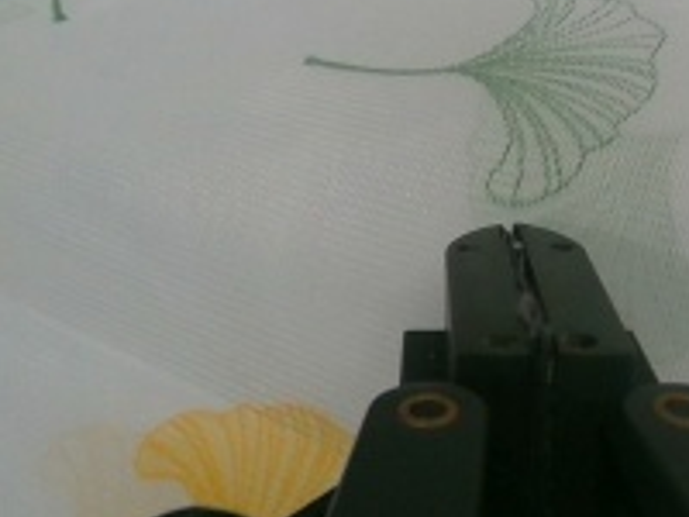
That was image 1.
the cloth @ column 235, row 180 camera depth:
6.8 in
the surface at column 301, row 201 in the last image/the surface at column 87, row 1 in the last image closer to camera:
the surface at column 301, row 201 in the last image
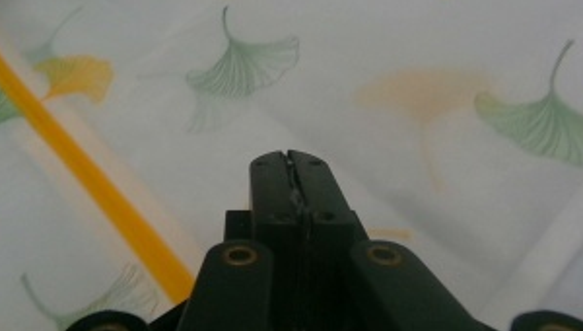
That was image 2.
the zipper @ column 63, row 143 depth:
7.4 in
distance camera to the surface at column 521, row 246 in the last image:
5.9 in
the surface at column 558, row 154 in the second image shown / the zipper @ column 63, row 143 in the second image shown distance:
8.1 in
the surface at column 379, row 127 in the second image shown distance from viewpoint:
7.0 in
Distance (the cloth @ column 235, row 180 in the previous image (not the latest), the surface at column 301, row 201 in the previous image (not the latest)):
0.7 in
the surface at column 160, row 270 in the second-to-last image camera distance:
6.6 in
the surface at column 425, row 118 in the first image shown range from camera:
6.5 in
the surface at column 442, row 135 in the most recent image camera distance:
6.8 in
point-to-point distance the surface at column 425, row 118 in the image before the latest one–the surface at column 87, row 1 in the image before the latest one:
4.1 in
